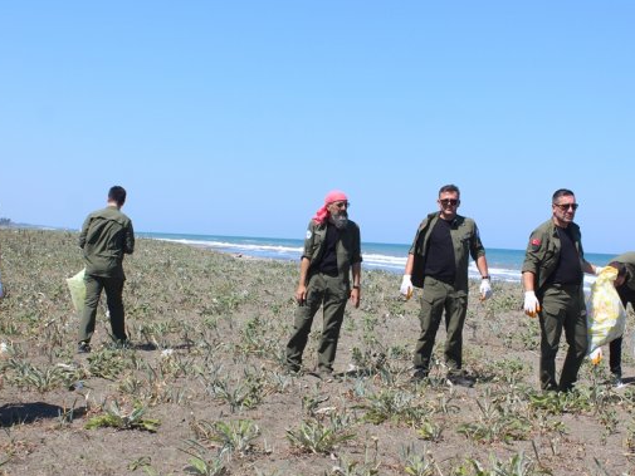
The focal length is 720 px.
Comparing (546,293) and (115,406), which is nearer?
(115,406)

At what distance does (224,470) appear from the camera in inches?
156

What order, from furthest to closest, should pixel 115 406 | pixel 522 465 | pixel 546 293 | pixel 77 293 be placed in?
pixel 77 293
pixel 546 293
pixel 115 406
pixel 522 465

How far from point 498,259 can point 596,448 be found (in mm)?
67780

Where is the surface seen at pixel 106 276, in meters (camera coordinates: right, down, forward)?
(-2.23, 0.41, 7.58)

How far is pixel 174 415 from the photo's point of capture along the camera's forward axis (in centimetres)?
513

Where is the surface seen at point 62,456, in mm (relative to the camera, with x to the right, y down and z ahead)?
(-1529, 1311, 4256)

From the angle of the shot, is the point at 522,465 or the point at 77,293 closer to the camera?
the point at 522,465

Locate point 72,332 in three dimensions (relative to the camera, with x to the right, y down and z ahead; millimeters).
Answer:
(-2953, 1139, 8618)

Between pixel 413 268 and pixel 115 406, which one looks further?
pixel 413 268

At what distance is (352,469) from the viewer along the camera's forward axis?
3.85m

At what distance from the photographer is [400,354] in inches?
304

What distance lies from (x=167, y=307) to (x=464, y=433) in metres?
7.35

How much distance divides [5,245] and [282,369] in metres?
16.8

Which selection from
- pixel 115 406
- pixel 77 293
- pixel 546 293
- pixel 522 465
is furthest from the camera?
pixel 77 293

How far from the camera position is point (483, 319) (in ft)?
38.9

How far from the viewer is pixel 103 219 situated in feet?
25.4

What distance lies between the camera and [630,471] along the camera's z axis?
413 centimetres

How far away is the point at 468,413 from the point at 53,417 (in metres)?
3.01

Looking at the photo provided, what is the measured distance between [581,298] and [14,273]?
11.4 meters

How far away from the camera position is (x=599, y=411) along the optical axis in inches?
208

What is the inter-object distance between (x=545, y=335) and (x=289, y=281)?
35.6ft

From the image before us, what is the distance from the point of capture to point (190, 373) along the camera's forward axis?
6.34m
